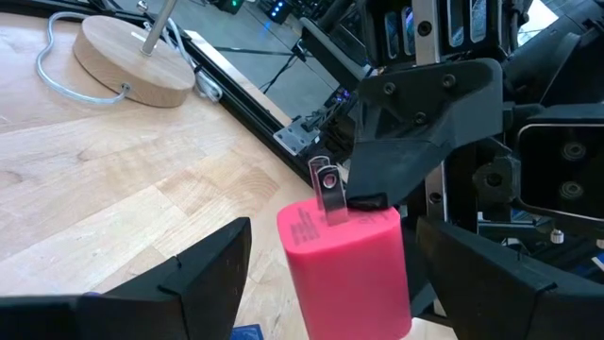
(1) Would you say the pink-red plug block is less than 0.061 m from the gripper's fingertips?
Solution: yes
